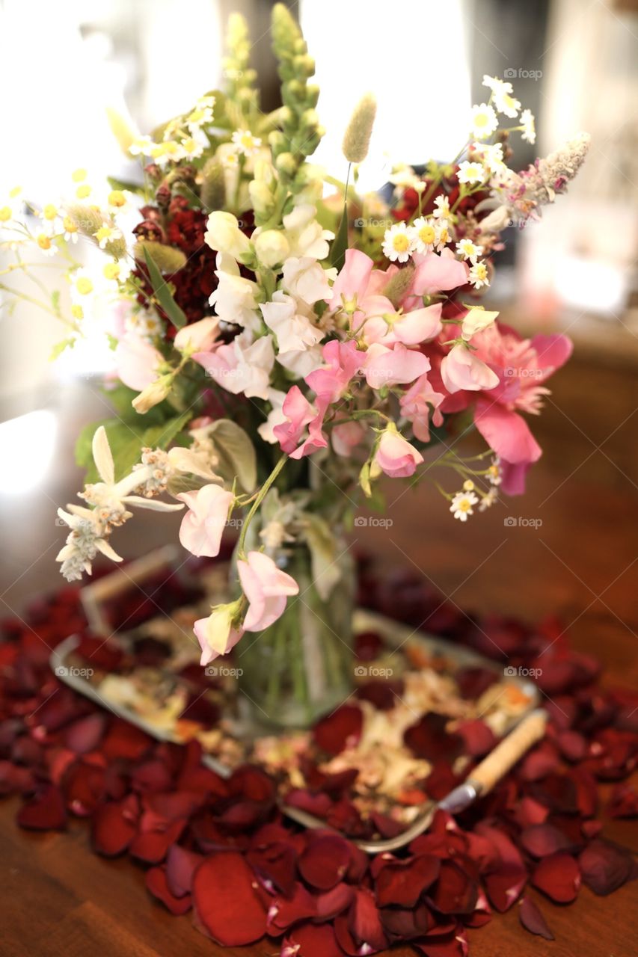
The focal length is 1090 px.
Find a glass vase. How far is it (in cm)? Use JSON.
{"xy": [302, 647], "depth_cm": 74.6}
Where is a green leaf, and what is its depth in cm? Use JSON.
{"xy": [164, 294], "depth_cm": 60.8}
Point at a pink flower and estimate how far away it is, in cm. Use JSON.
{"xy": [263, 591], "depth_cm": 53.6}
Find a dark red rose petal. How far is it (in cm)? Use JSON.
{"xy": [228, 901], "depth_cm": 60.6}
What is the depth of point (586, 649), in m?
0.838
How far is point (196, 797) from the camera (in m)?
0.667
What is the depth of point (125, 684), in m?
0.801
